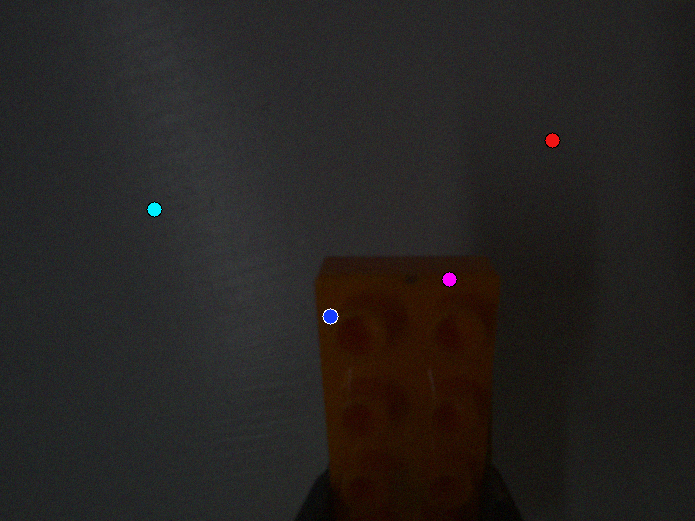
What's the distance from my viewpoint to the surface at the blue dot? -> Estimated at 3.0 in.
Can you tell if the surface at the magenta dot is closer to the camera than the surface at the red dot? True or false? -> true
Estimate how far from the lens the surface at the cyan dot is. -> Roughly 5.6 in.
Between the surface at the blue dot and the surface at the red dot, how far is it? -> They're about 3.6 in apart.
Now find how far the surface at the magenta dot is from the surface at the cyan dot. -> It's about 4.3 in.
